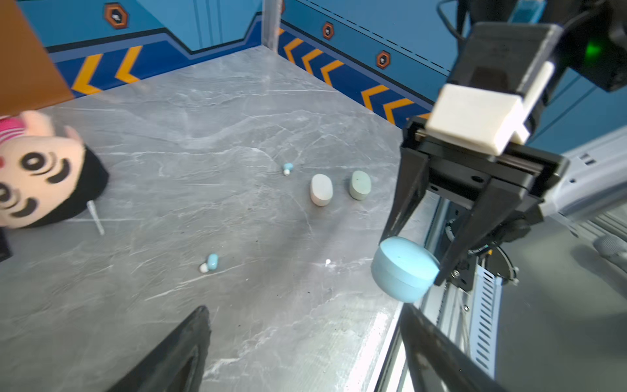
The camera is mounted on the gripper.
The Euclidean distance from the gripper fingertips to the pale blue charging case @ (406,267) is 8.3 cm.
